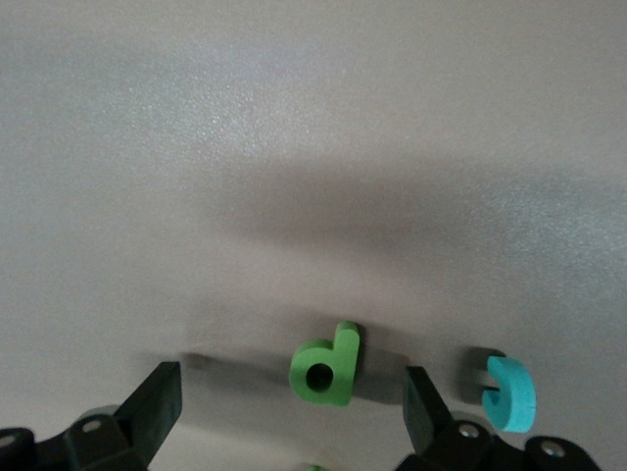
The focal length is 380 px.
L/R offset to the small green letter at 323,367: 1.3cm right
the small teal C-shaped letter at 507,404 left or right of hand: Right
